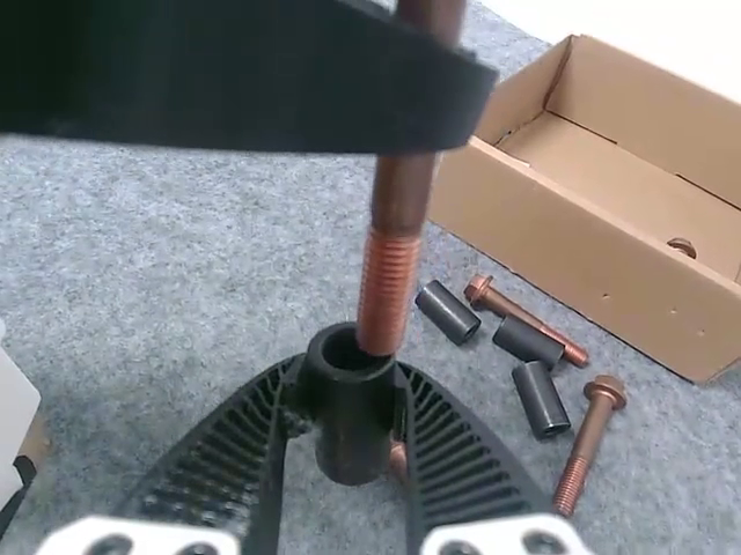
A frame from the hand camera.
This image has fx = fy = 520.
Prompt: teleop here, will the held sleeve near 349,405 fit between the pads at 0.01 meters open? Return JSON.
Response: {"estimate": false}

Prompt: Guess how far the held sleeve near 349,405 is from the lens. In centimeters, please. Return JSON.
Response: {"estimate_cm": 11.2}

